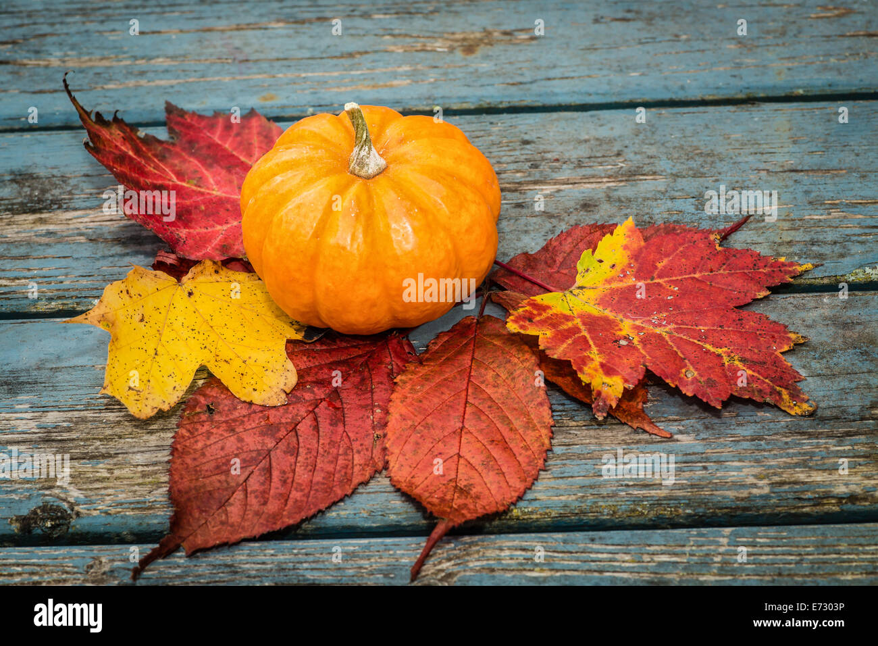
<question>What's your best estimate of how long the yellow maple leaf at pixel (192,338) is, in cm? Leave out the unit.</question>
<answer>7.8</answer>
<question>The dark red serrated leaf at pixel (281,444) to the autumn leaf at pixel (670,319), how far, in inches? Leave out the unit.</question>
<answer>5.1</answer>
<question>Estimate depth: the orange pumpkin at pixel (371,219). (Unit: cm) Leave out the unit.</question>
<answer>27.1</answer>
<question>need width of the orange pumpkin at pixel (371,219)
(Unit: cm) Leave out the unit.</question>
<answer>8.1</answer>
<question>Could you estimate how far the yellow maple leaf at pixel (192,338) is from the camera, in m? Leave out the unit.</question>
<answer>0.288</answer>
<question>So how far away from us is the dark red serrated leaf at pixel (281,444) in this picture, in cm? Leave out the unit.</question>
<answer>27.1</answer>
